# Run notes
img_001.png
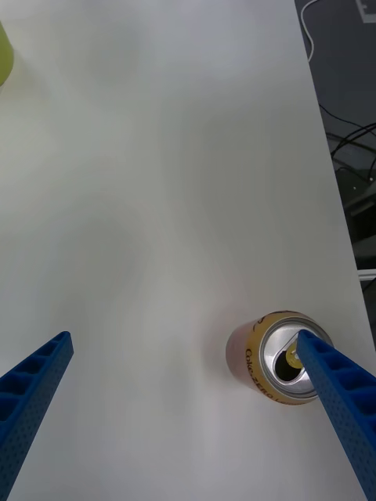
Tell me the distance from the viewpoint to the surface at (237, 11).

49.0 centimeters

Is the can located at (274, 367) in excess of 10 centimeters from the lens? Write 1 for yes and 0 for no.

1

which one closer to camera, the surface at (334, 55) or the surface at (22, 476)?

the surface at (22, 476)

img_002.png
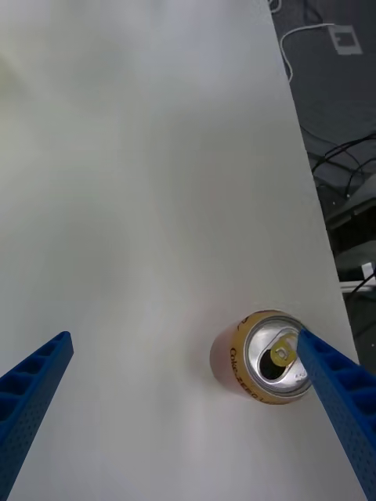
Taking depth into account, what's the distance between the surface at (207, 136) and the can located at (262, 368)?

33.1 centimeters

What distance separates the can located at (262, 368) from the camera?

20.8 centimeters

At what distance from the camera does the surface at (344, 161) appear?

140.2 centimeters

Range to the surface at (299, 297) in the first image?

34.9 centimeters

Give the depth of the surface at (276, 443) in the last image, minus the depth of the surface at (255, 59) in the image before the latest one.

-16.1 centimeters

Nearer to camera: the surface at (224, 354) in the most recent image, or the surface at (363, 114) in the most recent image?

the surface at (224, 354) in the most recent image

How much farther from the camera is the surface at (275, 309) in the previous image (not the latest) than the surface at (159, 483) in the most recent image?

6.3 centimeters

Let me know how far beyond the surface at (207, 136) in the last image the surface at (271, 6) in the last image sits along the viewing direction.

136.3 centimeters

